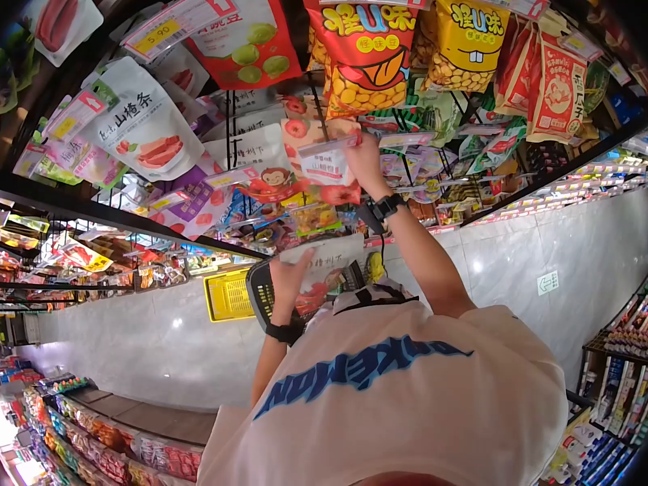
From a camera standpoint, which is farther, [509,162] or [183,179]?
[509,162]

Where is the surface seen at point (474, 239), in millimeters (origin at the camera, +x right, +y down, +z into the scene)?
(1033, -33, 1480)

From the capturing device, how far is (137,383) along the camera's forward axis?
1.642 m

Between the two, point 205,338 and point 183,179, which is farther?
point 205,338

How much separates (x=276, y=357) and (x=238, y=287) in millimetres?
1250

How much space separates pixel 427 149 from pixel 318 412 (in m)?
0.794

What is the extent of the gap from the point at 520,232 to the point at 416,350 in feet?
5.956

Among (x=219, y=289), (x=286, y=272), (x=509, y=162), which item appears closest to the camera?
(x=286, y=272)

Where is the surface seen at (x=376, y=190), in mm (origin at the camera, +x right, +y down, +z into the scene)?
(98, -99, 456)

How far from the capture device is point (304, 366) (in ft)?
1.035

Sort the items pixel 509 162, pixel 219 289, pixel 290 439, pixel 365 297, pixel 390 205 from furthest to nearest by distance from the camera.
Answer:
pixel 219 289
pixel 509 162
pixel 365 297
pixel 390 205
pixel 290 439

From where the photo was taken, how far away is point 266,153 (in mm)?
512

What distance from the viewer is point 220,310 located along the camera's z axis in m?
1.451

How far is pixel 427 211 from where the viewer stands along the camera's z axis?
4.483 ft

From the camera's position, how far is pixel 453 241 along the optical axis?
1500 mm

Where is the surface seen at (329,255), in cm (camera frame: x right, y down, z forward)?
(1.2, 2.8, 55.8)

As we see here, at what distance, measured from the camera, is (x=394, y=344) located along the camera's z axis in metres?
0.281

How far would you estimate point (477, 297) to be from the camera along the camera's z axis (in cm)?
146.1

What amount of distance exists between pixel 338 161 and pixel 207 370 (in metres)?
1.812

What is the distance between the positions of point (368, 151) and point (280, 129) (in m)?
0.179

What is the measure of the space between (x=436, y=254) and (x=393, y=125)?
0.289 meters

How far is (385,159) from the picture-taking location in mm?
762

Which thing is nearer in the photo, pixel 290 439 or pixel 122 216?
pixel 290 439
